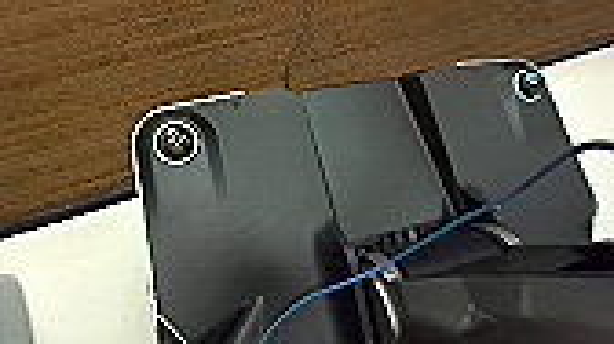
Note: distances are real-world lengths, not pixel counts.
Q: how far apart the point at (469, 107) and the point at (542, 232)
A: 218 mm
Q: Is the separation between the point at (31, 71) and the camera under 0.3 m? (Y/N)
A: N
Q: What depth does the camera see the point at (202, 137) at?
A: 439 mm
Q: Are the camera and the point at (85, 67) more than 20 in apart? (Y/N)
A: Y
